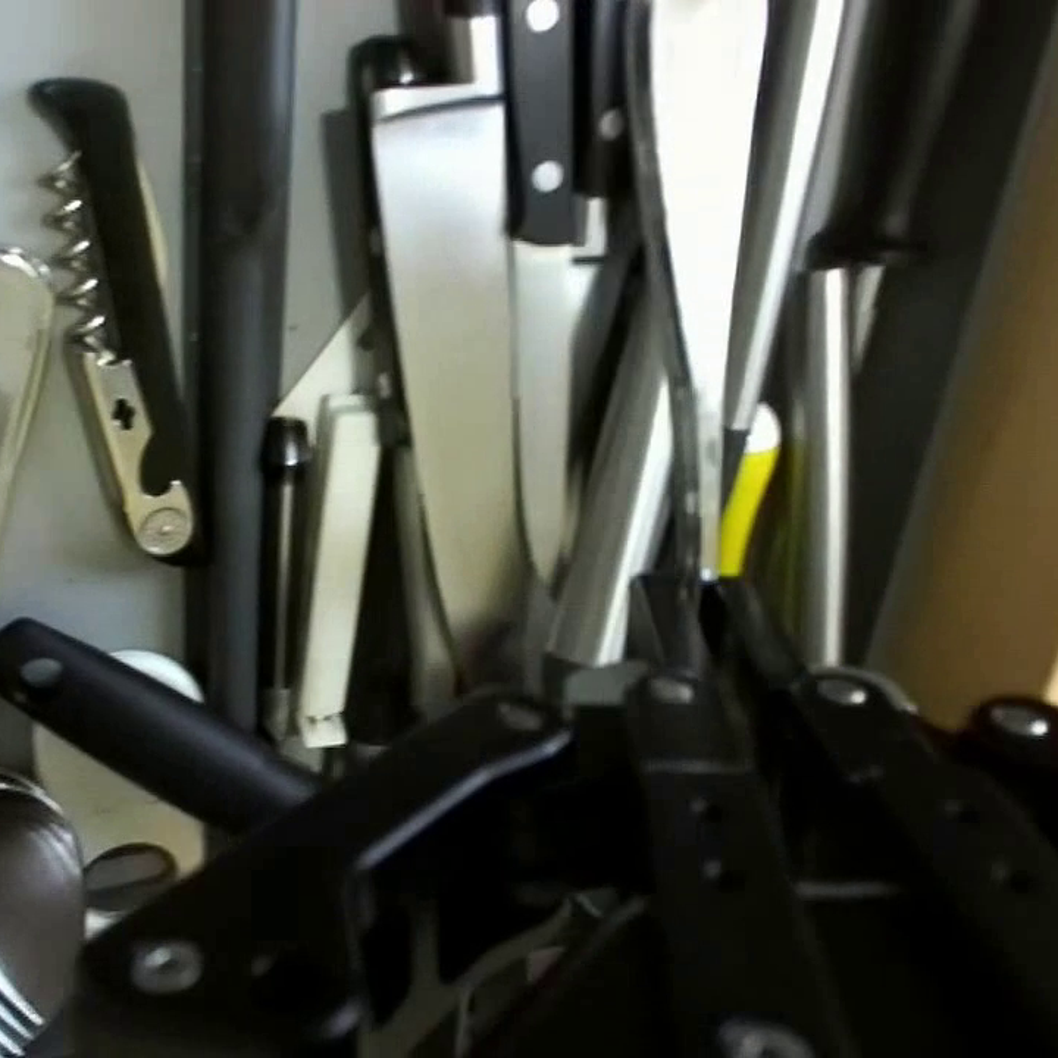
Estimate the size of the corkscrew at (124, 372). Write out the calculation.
True size ≈ 12.0 cm
Edge pixels: (73, 78), (157, 557)
Size in pixels = √((157 − 73)² + (557 − 78)²) = 486 px
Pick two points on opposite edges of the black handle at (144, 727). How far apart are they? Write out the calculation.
True size ≈ 2.8 cm
Edge pixels: (117, 772), (168, 688)
Size in pixels = √((168 − 117)² + (772 − 688)²) = 98 px
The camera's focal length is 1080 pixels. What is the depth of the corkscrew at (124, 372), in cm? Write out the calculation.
Depth = focal length × true size / size in pixels = 1080 × 12.0 / 486 = 26.7 cm
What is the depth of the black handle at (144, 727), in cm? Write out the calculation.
Depth = focal length × true size / size in pixels = 1080 × 2.8 / 98 = 30.9 cm
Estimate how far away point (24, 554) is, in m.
0.29
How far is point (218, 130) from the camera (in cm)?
25.8
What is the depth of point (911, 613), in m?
0.39
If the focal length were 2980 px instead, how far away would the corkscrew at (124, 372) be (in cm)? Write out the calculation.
Depth = focal length × true size / size in pixels = 2980 × 12.0 / 486 = 73.6 cm
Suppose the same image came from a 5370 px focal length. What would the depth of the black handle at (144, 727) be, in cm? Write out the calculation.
Depth = focal length × true size / size in pixels = 5370 × 2.8 / 98 = 153.4 cm
